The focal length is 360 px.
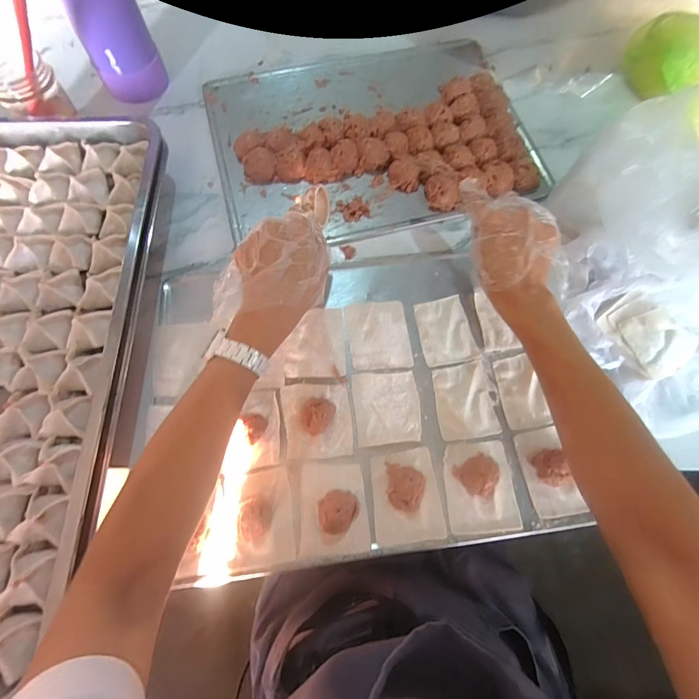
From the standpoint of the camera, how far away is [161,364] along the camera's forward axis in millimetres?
409

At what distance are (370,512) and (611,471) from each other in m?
0.21

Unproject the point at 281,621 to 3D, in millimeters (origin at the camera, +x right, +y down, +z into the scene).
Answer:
(-75, 299, 398)

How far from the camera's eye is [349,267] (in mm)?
459

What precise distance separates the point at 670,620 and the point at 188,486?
0.32 metres

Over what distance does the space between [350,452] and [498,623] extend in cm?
23.4

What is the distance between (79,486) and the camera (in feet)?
0.99

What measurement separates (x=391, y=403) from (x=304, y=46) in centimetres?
60.7

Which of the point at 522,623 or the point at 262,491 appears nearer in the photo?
the point at 262,491

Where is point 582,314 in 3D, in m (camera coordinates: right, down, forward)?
(0.258, -0.039, 0.401)

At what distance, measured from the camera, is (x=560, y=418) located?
0.30 meters

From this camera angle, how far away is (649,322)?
39.7cm

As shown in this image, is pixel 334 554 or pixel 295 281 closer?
pixel 295 281

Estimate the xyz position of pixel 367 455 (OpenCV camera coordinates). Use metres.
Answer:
(0.019, 0.112, 0.385)

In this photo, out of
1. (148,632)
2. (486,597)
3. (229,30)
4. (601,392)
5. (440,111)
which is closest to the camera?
(148,632)

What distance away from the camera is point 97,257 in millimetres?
405

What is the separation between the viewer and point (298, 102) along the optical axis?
556mm

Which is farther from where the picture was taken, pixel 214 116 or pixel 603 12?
pixel 603 12

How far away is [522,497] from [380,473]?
147 mm

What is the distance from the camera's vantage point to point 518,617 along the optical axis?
412mm

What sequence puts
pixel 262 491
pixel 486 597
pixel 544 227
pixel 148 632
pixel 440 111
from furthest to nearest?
pixel 440 111 > pixel 486 597 > pixel 262 491 > pixel 544 227 > pixel 148 632

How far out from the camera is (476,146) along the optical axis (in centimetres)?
51.3

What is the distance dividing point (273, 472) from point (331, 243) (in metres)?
0.29
